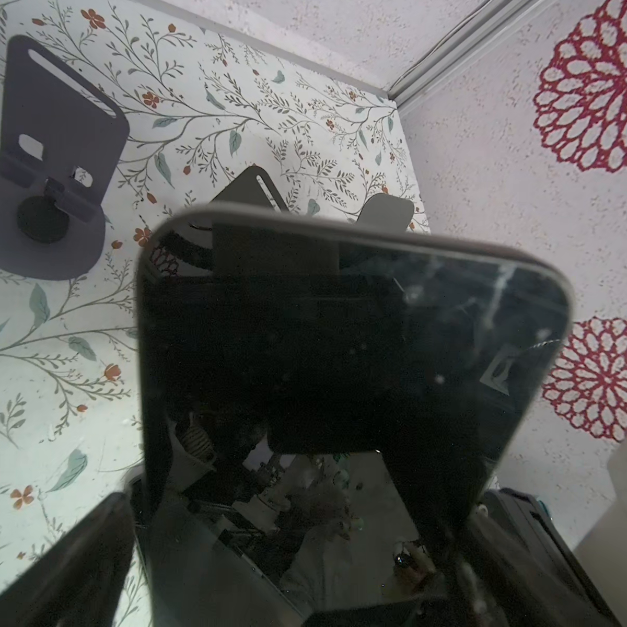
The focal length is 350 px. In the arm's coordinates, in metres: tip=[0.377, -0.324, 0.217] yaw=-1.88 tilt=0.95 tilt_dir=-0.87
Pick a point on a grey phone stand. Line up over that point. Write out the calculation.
Grey phone stand: pixel (36, 214)
Spot straight below the gripper: (121, 455)
Offset right in the image ≈ -0.076 m
Offset up in the image ≈ 0.153 m
Image right, in the arm's axes = (cos(yaw), sin(yaw)) = (cos(-1.88), sin(-1.88)) = (-0.304, -0.953)
Image up, in the arm's axes = (-sin(yaw), cos(yaw)) = (0.953, -0.304)
Move = offset right × image right + offset up × image up = -0.076 × (-0.304, -0.953) + 0.153 × (0.953, -0.304) = (0.169, 0.026) m
New position = tip + move = (0.377, -0.324) + (0.169, 0.026) = (0.546, -0.298) m
Distance to move = √(0.169² + 0.026²) = 0.171 m
Already lined up (within 0.02 m)? 0.171 ≥ 0.02, so no
